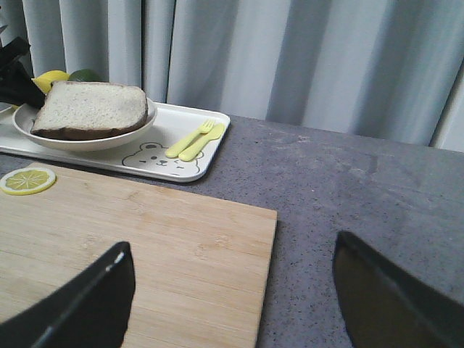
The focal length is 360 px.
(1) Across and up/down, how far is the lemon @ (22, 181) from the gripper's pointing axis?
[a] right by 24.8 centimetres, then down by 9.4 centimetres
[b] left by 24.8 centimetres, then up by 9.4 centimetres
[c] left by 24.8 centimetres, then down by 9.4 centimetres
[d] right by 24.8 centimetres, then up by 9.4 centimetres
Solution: c
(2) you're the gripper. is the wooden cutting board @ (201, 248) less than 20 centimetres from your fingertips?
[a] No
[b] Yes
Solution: a
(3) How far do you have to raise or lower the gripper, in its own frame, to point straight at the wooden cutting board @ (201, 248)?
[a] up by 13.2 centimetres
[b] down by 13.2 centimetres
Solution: b
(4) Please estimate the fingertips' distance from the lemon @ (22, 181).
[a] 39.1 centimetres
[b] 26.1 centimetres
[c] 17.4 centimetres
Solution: a
